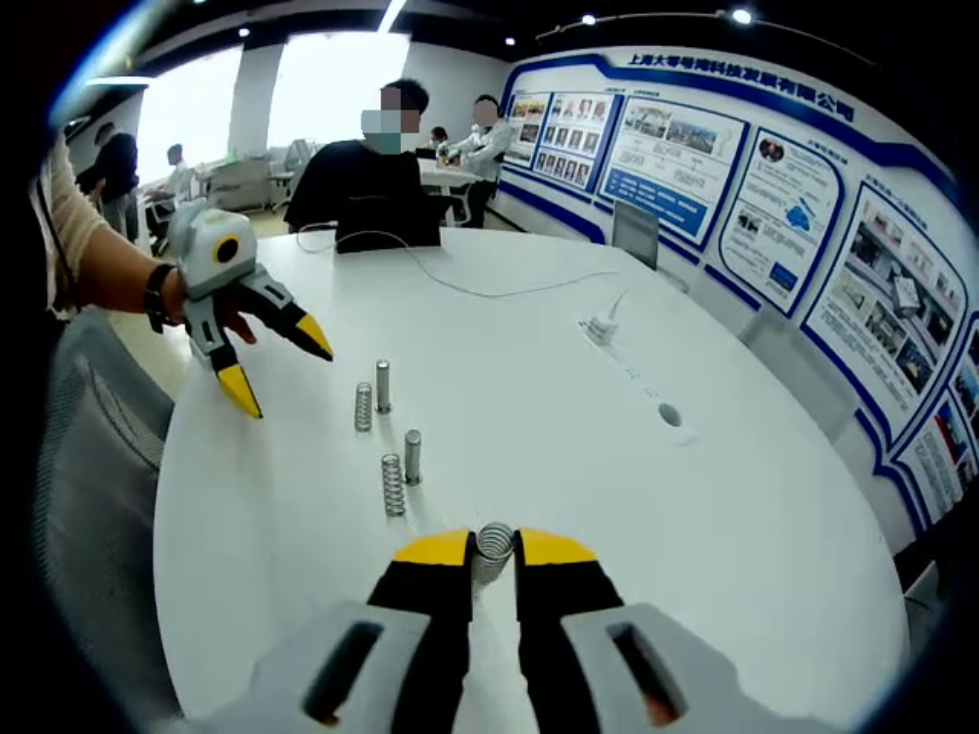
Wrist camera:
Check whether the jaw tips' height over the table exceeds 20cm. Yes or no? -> No.
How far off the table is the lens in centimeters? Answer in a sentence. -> The camera is at 23.7cm.
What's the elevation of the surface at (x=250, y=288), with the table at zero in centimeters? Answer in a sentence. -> Its height is 10.5cm.
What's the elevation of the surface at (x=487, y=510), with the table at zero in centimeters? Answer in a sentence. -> It's 0.0cm up.
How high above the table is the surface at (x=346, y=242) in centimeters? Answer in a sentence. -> Its height is 1.8cm.
